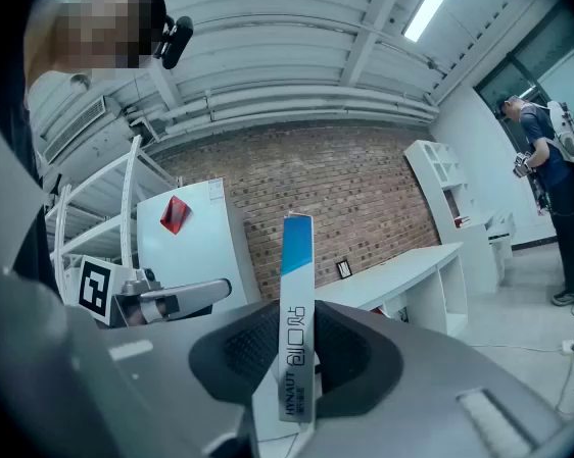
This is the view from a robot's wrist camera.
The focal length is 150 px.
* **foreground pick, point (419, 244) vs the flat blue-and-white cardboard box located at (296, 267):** flat blue-and-white cardboard box located at (296, 267)
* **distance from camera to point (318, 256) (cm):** 130.7
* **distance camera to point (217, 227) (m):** 0.688
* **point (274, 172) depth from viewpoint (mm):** 1450
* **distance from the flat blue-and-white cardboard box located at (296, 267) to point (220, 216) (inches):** 26.8
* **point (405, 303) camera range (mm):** 1108
